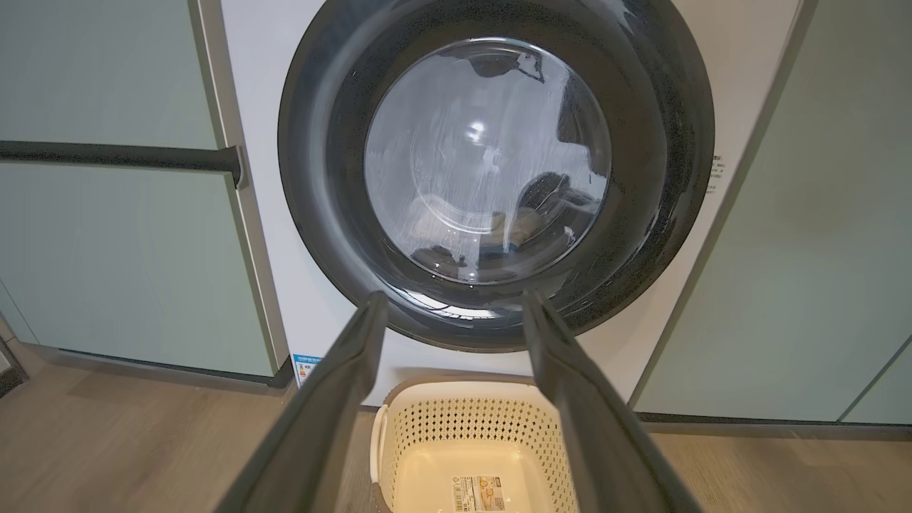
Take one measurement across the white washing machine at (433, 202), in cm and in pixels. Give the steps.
Physical size ≈ 60.0 cm
Edges: (256, 202), (719, 202)
Apparent size = 719 - 256 = 463 px
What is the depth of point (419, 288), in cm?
48.3
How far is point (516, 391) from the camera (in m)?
0.594
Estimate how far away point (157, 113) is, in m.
0.418
